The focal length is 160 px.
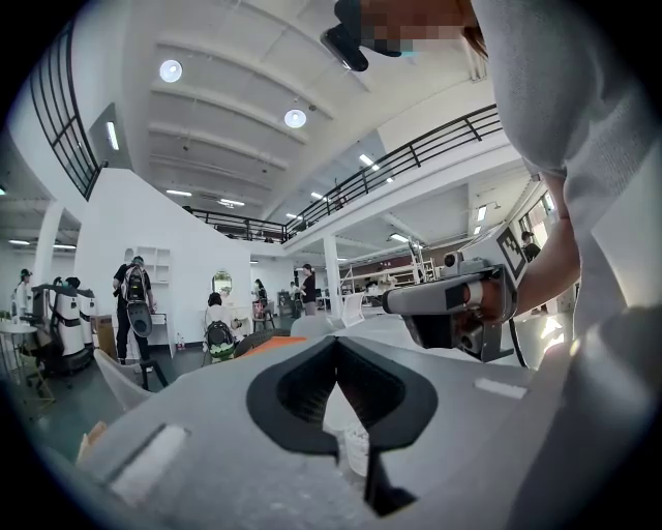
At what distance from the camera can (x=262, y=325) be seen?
10.569 ft

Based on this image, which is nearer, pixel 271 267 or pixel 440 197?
pixel 440 197

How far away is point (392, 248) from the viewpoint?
3.01 meters

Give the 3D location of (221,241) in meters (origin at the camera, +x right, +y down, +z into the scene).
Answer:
(-2.424, -0.407, 2.965)

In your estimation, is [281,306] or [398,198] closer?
[398,198]

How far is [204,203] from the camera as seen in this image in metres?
5.99

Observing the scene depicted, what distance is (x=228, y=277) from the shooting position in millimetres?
2949

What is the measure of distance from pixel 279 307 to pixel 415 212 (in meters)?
5.88

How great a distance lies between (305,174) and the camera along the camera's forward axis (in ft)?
16.70

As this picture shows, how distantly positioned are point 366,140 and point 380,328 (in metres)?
6.35

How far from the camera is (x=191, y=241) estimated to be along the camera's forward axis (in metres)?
2.46

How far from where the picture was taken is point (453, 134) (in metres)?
2.03

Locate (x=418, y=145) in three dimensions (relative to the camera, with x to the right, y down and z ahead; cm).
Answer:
(176.9, -240.3, 258.8)

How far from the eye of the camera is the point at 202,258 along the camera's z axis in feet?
8.50

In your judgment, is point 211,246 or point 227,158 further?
point 227,158

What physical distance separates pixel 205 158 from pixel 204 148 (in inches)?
19.50

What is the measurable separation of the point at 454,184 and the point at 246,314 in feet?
14.82
